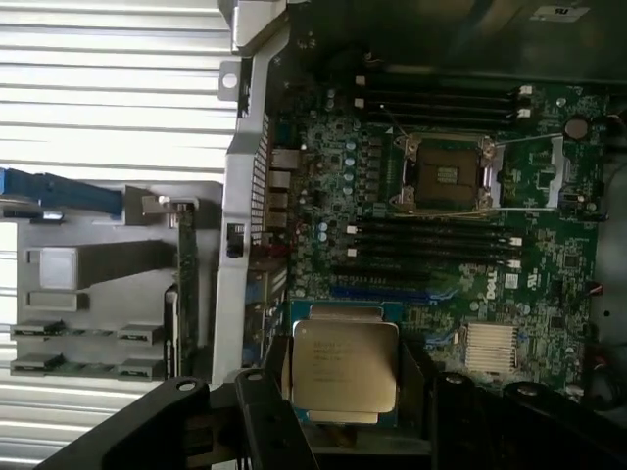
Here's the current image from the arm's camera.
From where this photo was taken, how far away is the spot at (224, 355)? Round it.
~22cm

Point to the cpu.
(345, 364)

